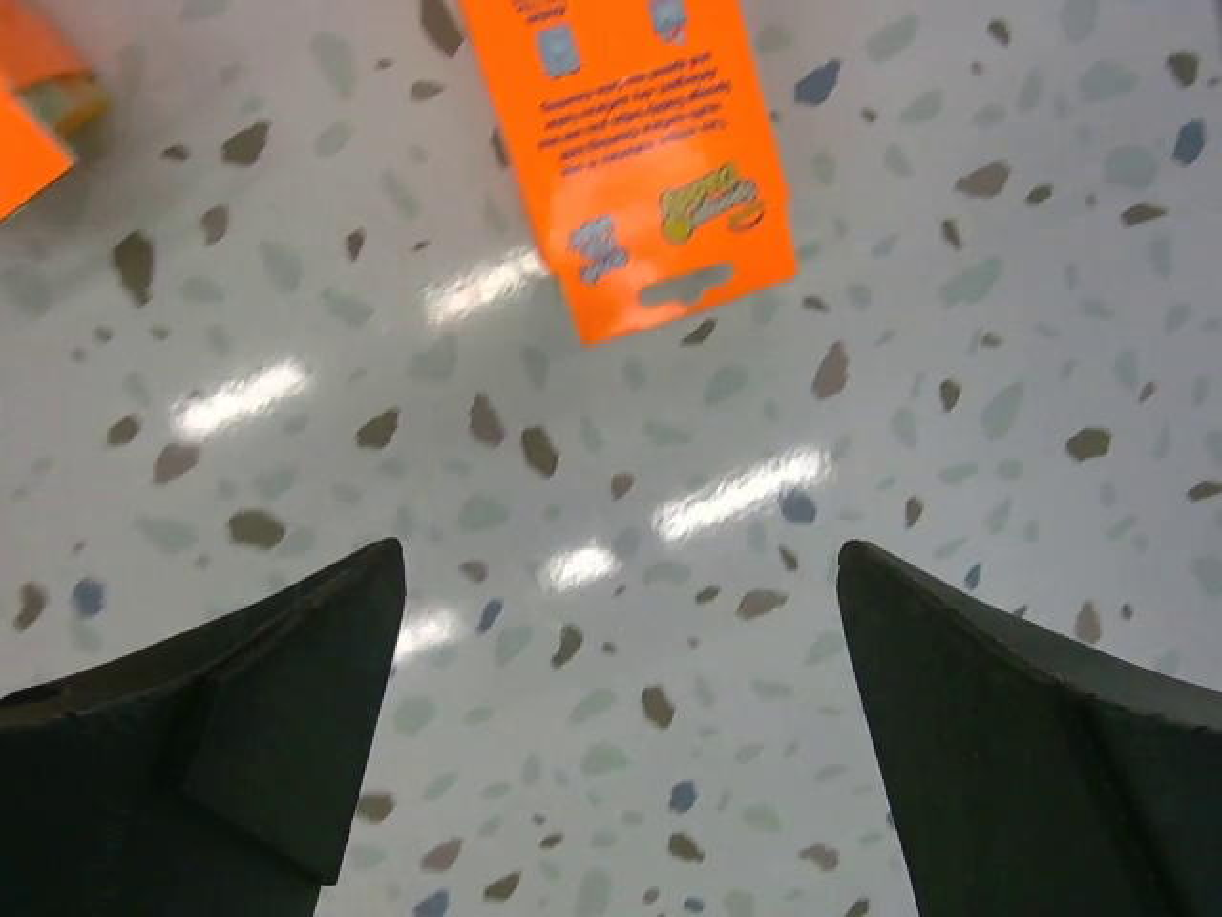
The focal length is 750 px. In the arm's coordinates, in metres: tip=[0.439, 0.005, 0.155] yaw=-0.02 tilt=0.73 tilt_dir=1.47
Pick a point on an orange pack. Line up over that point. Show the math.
Orange pack: at (631, 100)
Going straight down, the gripper lands at: (596, 461)
Gap right in the image ≈ 0.008 m
Gap up in the image ≈ 0.108 m
Image right, in the arm's axes = (cos(yaw), sin(yaw)) = (cos(-0.02), sin(-0.02)) = (1.000, -0.020)
Image up, in the arm's axes = (-sin(yaw), cos(yaw)) = (0.020, 1.000)
Move = gap right × image right + gap up × image up = 0.008 × (1.000, -0.020) + 0.108 × (0.020, 1.000) = (0.010, 0.108) m
Target = tip + move = (0.439, 0.005) + (0.010, 0.108) = (0.449, 0.113) m
Distance to move = √(0.010² + 0.108²) = 0.108 m
Lined up to begin with (within 0.02 m)? 0.108 ≥ 0.02, so no
